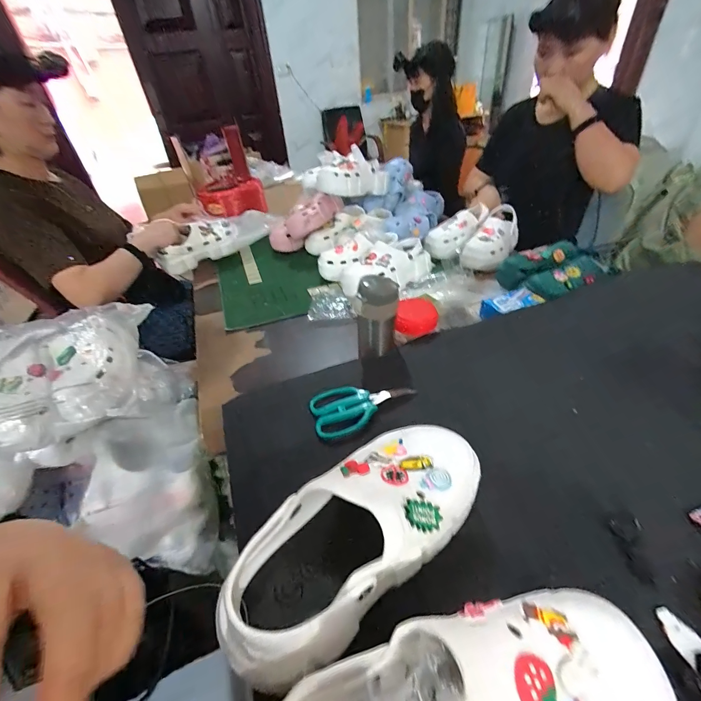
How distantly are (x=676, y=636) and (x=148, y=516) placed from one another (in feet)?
2.42

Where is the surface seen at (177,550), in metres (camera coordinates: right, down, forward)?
(-0.327, 0.377, 0.635)

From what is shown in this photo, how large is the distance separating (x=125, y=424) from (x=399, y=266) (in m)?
0.71

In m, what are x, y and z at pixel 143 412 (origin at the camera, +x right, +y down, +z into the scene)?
(-0.428, 0.129, 0.695)

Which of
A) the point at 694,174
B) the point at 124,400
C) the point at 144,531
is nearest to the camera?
the point at 124,400

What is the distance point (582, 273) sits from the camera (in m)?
0.72

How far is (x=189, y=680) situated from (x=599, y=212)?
65.82 inches

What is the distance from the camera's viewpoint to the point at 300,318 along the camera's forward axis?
852 mm

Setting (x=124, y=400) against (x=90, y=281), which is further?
(x=90, y=281)

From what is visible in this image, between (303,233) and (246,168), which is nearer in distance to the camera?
(303,233)

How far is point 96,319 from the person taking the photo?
65.5 centimetres

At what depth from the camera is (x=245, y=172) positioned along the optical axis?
5.645 ft

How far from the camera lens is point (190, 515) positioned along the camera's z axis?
65.7 cm

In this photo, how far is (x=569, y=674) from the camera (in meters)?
0.19

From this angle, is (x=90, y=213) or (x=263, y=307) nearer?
(x=263, y=307)

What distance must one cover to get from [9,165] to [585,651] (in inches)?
58.00

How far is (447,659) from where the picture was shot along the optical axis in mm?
184

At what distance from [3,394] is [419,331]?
0.70 meters

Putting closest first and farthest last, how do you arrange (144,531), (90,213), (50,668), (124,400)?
(50,668) → (124,400) → (144,531) → (90,213)

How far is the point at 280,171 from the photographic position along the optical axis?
2.04 metres

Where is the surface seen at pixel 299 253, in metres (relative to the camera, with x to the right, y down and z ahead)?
(-0.181, -0.341, 1.184)

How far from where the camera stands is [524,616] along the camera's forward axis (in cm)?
21.0

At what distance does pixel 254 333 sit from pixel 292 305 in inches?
7.06
